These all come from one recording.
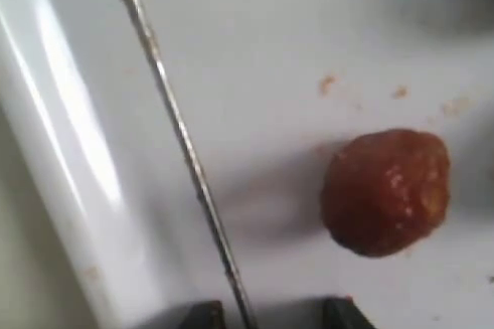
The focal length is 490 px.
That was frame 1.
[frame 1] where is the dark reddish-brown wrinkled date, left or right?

right

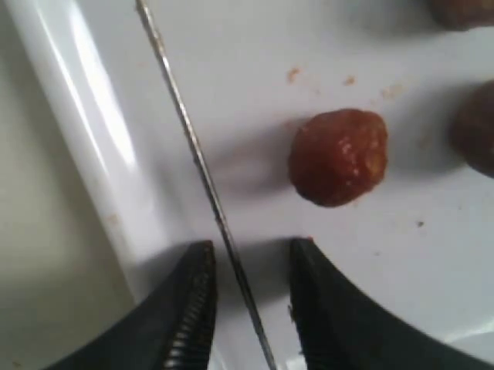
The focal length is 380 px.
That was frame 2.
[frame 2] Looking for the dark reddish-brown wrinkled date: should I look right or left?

right

